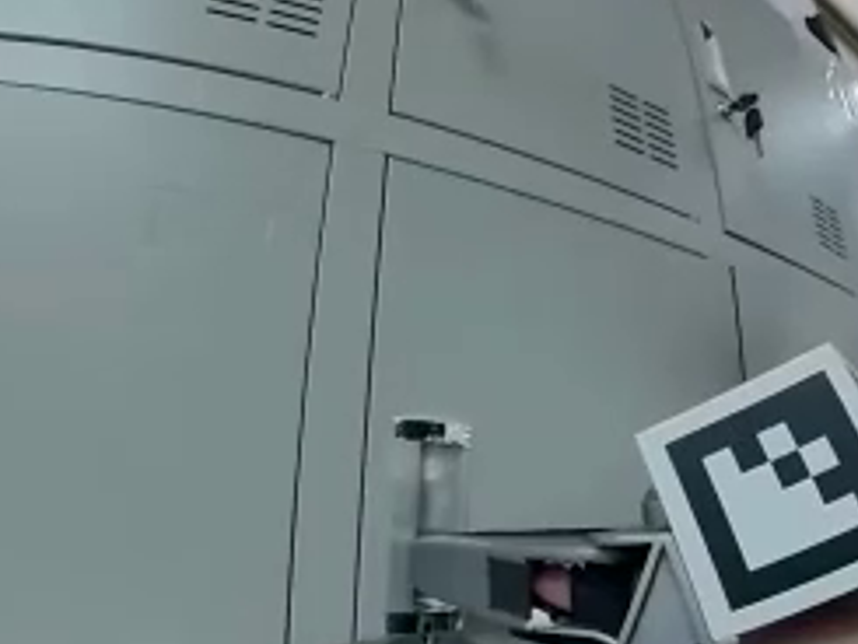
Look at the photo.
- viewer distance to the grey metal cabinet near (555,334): 30.2 centimetres.
